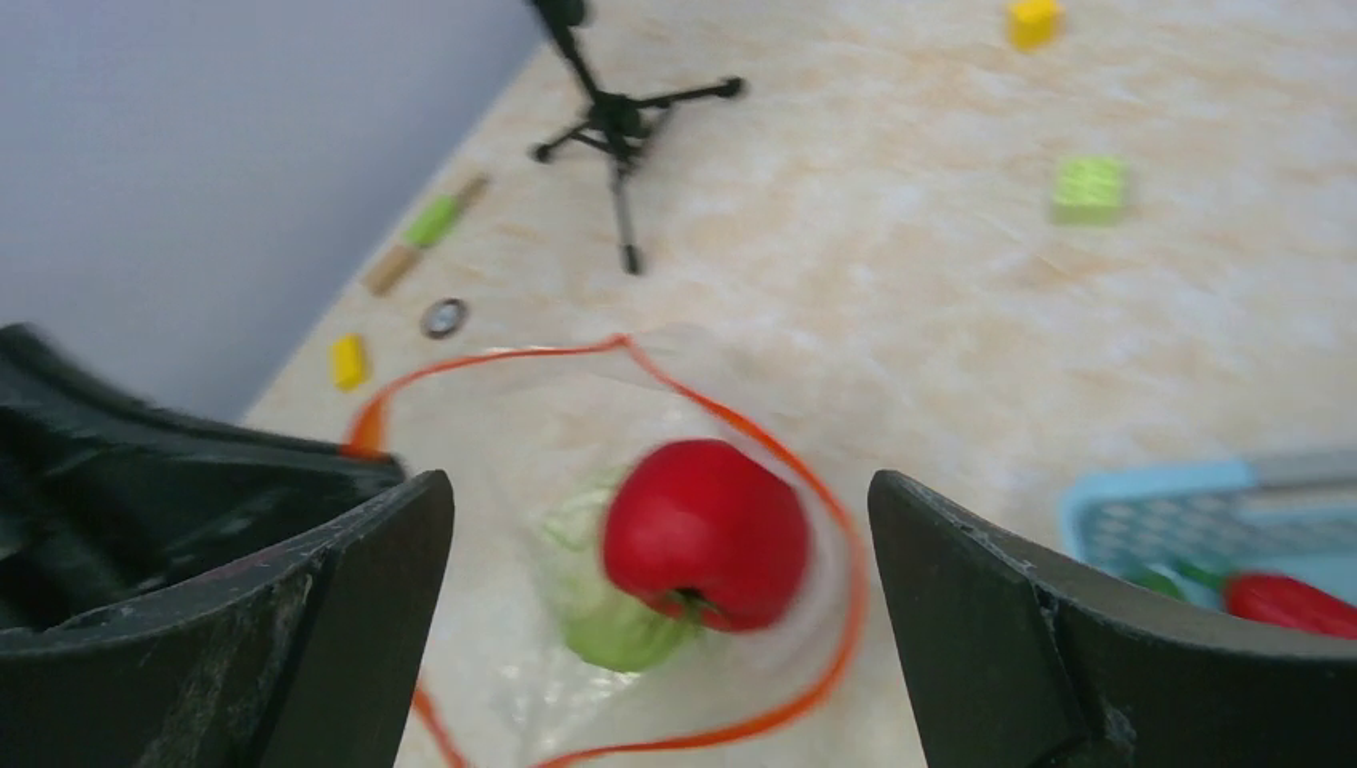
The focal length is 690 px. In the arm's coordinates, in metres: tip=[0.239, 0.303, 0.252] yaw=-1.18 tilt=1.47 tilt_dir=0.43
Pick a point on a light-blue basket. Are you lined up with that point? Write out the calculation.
Light-blue basket: pixel (1223, 516)
Where the gripper would land if lowered straight down: (840, 687)
Error right in the image ≈ 0.162 m
Error up in the image ≈ 0.039 m
Image right, in the arm's axes = (cos(yaw), sin(yaw)) = (cos(-1.18), sin(-1.18)) = (0.381, -0.925)
Image up, in the arm's axes = (-sin(yaw), cos(yaw)) = (0.925, 0.381)
Move = error right × image right + error up × image up = 0.162 × (0.381, -0.925) + 0.039 × (0.925, 0.381) = (0.098, -0.135) m
Target = tip + move = (0.239, 0.303) + (0.098, -0.135) = (0.337, 0.168) m
Distance to move = √(0.098² + (-0.135)²) = 0.167 m
Lined up (within 0.02 m)? 0.167 ≥ 0.02, so no
